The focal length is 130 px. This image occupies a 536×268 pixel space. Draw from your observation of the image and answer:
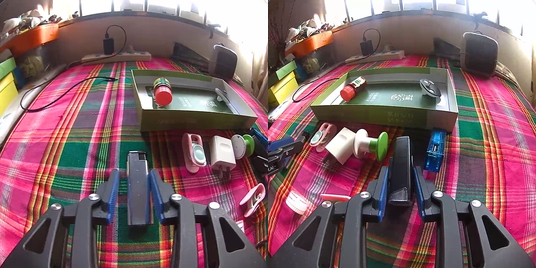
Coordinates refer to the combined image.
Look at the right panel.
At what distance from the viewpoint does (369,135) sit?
172 millimetres

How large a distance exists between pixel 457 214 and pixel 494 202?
77mm

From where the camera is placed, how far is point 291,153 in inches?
5.51

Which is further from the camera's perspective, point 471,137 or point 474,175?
point 471,137

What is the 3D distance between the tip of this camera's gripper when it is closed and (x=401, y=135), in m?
0.056

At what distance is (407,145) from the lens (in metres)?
0.124

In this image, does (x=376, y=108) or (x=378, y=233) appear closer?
(x=378, y=233)

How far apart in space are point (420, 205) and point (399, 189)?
2.8cm

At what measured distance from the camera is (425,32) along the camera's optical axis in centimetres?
39.7

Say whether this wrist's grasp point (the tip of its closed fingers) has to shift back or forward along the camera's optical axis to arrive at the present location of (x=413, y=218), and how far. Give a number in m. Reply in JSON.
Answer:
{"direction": "back", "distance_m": 0.029}

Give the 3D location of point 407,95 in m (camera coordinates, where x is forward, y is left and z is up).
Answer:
(0.227, -0.010, 0.071)

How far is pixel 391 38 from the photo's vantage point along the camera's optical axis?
450 millimetres

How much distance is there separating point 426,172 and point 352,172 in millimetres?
84

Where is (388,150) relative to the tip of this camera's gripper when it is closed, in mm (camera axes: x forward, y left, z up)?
(25, 15, 21)

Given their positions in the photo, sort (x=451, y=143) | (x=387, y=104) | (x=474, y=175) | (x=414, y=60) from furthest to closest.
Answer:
(x=414, y=60)
(x=387, y=104)
(x=451, y=143)
(x=474, y=175)

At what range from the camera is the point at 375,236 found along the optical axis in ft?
0.285

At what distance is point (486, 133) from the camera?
0.514 feet

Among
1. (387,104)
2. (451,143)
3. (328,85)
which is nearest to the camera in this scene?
(451,143)

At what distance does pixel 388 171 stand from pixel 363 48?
1.724 ft

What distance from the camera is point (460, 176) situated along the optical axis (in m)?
0.122

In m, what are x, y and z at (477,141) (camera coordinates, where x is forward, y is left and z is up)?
(0.149, -0.101, -0.010)

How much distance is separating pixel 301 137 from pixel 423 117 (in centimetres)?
20.1

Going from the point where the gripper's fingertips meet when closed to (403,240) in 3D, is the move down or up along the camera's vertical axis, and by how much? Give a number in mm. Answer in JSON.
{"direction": "down", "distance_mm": 54}

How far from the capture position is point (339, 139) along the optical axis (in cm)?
14.5

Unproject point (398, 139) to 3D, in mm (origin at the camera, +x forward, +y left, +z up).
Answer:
(131, 4, -6)

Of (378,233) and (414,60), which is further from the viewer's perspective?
(414,60)

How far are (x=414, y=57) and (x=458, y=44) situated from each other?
199 mm
